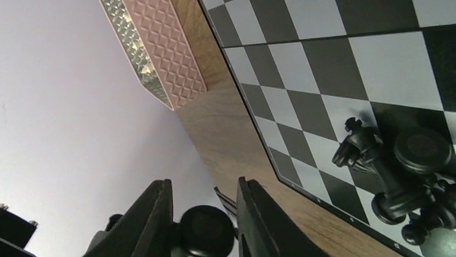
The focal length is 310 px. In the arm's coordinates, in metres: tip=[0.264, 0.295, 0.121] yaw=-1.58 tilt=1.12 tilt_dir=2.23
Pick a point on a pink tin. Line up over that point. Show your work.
Pink tin: pixel (157, 29)
Where the gripper would land: (204, 197)
Error right in the image ≈ -0.212 m
Error up in the image ≈ -0.170 m (measured in the arm's xy plane; from this camera angle, the point appears above the landing spot)
Image right, in the arm's axes = (cos(yaw), sin(yaw)) = (cos(-1.58), sin(-1.58)) = (-0.009, -1.000)
Image up, in the arm's axes = (-sin(yaw), cos(yaw)) = (1.000, -0.009)
Move = error right × image right + error up × image up = -0.212 × (-0.009, -1.000) + (-0.170) × (1.000, -0.009) = (-0.168, 0.214) m
New position = tip + move = (0.264, 0.295) + (-0.168, 0.214) = (0.096, 0.509) m
Length of the move = √((-0.168)² + 0.214²) = 0.272 m
Lined up already (within 0.02 m)? 0.272 ≥ 0.02, so no
